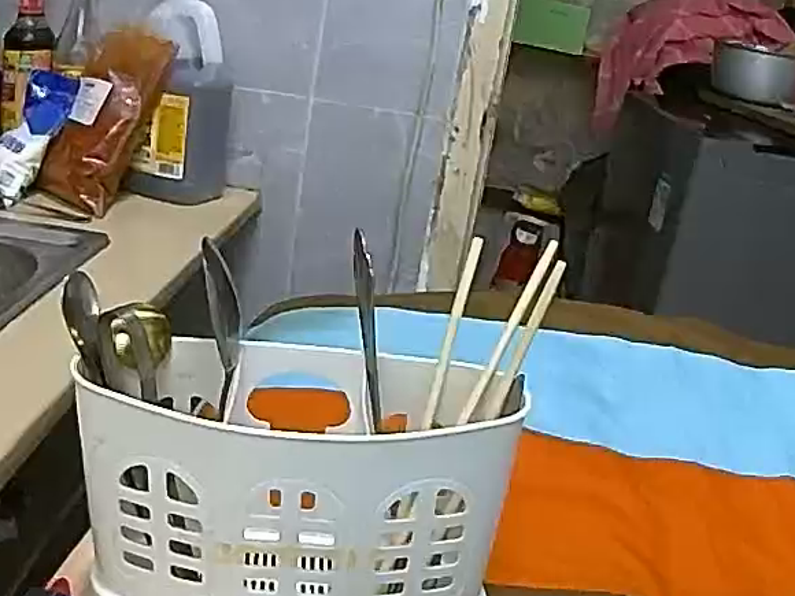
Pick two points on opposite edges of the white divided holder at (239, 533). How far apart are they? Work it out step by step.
Actual span: about 17.4 cm
Edges: (87, 488), (497, 515)
Span in the image = sqrt((497 - 87)^2 + (515 - 488)^2) = 411 px
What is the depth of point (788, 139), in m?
1.37
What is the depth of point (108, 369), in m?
0.33
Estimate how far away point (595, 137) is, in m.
2.04
